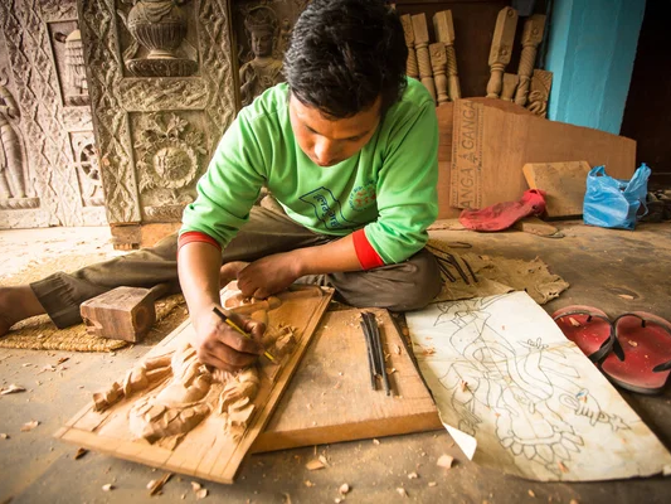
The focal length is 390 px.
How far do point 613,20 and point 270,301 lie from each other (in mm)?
3666

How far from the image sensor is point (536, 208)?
299 cm

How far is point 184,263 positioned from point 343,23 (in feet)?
2.95

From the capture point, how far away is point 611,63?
326 centimetres

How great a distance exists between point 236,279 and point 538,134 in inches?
112

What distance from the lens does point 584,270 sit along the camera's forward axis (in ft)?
7.24

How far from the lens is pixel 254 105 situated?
147 centimetres

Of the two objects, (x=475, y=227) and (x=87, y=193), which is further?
(x=87, y=193)

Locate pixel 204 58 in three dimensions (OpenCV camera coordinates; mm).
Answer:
(-909, -1345, 2737)

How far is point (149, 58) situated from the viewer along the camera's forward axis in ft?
8.76

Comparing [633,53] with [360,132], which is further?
[633,53]

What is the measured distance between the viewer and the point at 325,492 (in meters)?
0.98

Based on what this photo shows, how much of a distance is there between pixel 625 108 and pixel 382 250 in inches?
147

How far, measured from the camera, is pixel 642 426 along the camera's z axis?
1060mm

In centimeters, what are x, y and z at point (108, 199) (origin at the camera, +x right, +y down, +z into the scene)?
(-168, -39, 295)

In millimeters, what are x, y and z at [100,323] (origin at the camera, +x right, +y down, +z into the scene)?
(-960, 291, 1619)

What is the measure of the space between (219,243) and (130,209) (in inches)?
75.2

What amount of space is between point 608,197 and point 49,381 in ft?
11.6

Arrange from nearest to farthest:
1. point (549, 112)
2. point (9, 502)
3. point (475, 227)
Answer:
1. point (9, 502)
2. point (475, 227)
3. point (549, 112)

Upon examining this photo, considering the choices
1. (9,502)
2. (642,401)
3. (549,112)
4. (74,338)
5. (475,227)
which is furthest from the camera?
(549,112)

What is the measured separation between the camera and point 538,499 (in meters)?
0.93

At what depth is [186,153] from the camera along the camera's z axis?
2895 mm

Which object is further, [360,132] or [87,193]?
[87,193]
